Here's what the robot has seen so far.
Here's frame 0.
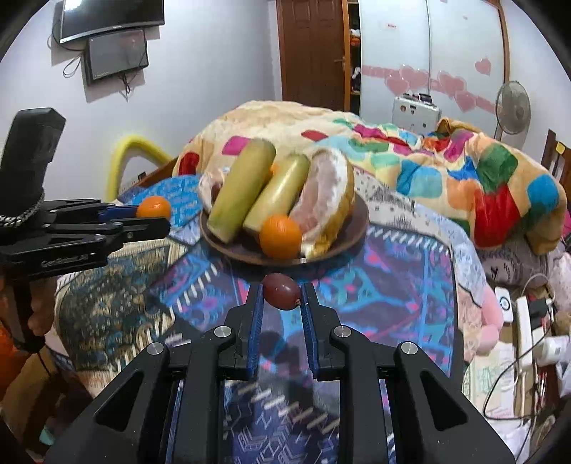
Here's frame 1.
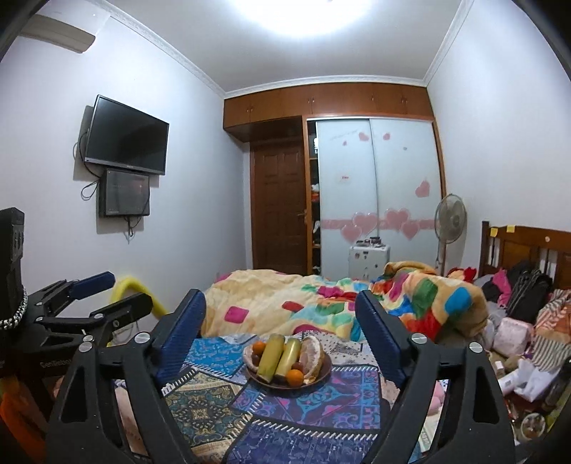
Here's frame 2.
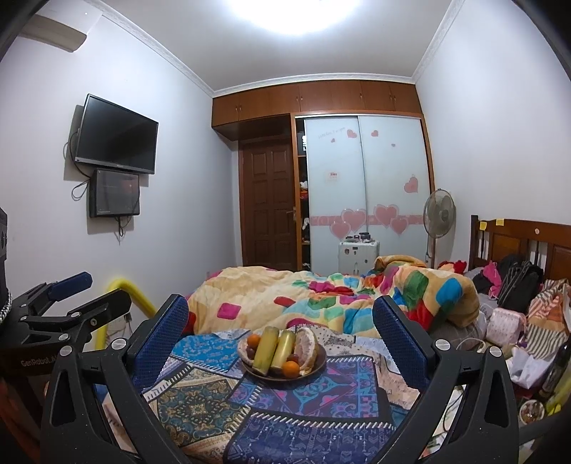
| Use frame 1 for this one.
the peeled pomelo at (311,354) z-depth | 41.1 cm |
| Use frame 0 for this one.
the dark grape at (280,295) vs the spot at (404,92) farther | The spot at (404,92) |
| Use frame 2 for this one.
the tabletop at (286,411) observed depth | 29.4 cm |
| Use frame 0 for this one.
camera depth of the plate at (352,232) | 21.0 cm |
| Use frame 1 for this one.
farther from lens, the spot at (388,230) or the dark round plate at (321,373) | The spot at (388,230) |
